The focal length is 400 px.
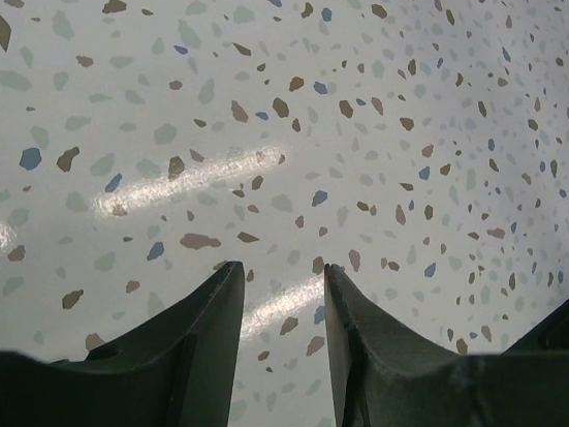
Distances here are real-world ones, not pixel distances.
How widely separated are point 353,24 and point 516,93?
0.26m

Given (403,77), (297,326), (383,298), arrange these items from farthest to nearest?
1. (403,77)
2. (383,298)
3. (297,326)

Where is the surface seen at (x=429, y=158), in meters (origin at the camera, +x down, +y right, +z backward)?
(-0.059, 0.157, -0.428)

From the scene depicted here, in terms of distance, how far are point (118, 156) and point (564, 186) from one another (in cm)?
55.4

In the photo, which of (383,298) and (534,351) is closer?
(383,298)

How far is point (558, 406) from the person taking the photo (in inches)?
1.20

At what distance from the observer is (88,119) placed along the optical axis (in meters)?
0.29

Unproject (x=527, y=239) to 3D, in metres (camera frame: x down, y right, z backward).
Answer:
(0.032, 0.299, -0.479)

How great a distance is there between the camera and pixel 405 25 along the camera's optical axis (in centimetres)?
44.0

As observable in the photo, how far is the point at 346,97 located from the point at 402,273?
0.598 ft

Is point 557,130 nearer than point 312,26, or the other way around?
point 312,26

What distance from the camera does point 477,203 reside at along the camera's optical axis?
0.45m

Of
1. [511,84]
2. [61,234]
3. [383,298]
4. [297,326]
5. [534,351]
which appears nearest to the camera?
[61,234]

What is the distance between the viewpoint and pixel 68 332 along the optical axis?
27.5 cm

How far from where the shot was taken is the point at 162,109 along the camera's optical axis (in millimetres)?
318

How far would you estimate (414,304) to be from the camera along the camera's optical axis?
0.40m

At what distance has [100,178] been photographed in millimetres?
294

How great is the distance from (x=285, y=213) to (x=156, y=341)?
0.27 meters

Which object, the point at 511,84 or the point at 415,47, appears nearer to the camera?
the point at 415,47

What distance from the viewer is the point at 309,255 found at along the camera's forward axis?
1.164ft

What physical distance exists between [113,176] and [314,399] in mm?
241

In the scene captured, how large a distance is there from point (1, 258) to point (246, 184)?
0.17 metres

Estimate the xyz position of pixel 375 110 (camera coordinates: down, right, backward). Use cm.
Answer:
(-10.6, 9.3, -40.6)
